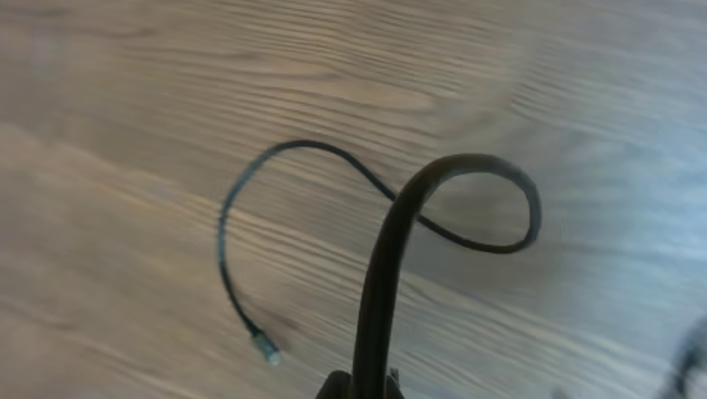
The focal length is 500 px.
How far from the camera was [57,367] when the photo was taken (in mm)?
476

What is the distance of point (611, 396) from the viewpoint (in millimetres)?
302

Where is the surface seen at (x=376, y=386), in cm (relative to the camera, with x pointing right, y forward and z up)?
(0.4, 7.9, -3.0)

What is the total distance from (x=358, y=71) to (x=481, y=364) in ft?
0.743

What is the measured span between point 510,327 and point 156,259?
29.9 cm

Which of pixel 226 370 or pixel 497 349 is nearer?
pixel 497 349

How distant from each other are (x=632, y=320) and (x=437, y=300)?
123 millimetres

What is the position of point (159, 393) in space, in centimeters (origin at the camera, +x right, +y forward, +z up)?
(-17.0, 43.1, -17.0)

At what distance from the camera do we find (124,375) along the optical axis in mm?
445

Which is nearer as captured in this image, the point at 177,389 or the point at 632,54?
the point at 632,54

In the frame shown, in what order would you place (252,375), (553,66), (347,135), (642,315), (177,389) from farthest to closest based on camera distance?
(177,389) → (252,375) → (347,135) → (553,66) → (642,315)

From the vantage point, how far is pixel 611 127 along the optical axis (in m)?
0.307

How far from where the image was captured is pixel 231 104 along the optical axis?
41.0cm

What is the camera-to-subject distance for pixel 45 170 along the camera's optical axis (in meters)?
0.485

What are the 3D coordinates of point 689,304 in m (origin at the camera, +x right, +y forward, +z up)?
(0.202, 0.288, -0.063)

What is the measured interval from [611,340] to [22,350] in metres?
0.534

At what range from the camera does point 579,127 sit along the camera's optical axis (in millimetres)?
314

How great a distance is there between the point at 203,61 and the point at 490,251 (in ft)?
0.913

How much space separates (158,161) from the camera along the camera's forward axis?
17.14 inches

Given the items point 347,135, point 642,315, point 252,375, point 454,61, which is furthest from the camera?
point 252,375

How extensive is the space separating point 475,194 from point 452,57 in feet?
0.316

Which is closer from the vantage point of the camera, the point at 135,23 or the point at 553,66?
the point at 553,66

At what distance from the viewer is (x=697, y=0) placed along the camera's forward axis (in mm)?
292
